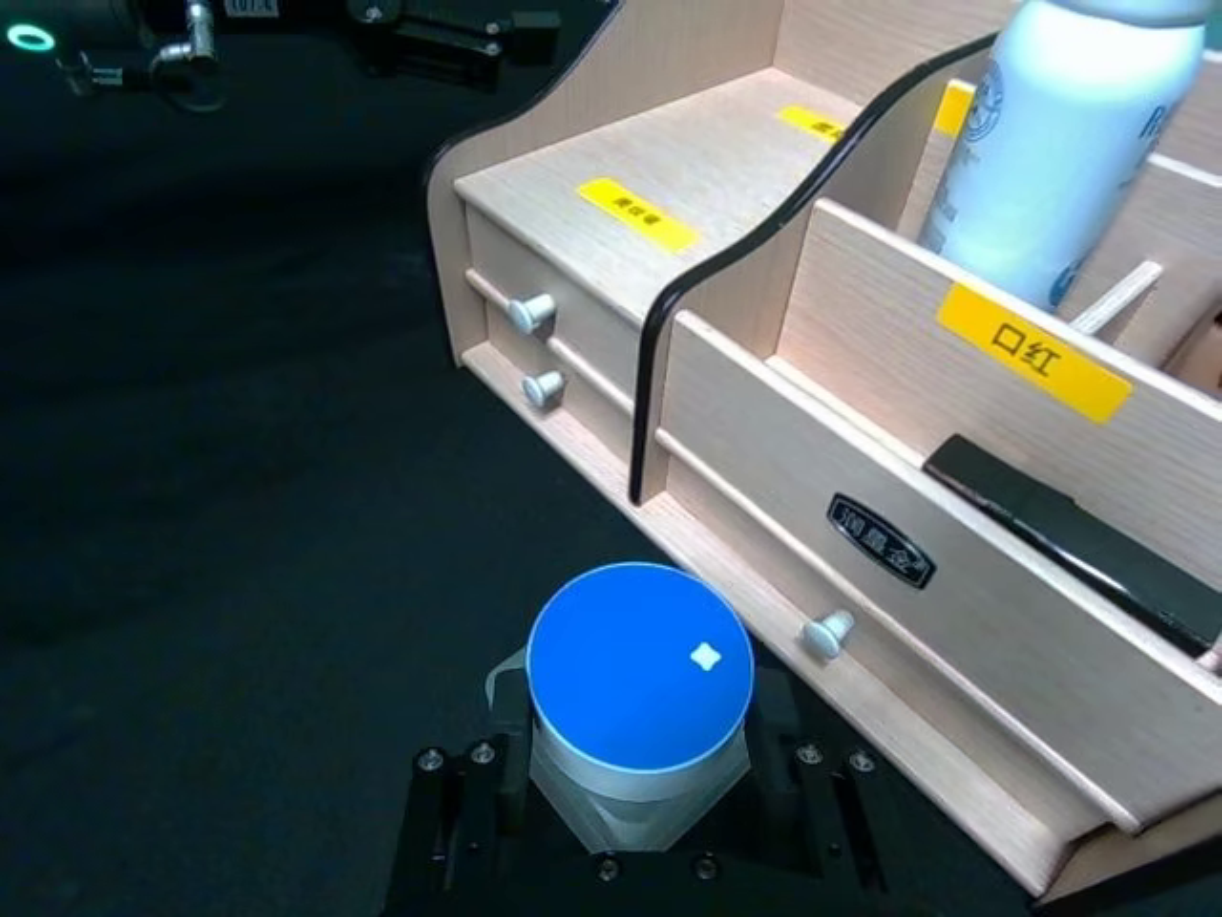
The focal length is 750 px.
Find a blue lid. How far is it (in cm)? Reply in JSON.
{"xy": [638, 654], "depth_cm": 17.9}
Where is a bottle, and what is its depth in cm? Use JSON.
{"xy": [1089, 77], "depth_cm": 16.4}
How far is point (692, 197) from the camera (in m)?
0.26
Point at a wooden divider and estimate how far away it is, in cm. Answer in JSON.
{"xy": [863, 333], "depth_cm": 23.0}
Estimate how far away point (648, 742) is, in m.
0.17
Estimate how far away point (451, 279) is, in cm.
29.2
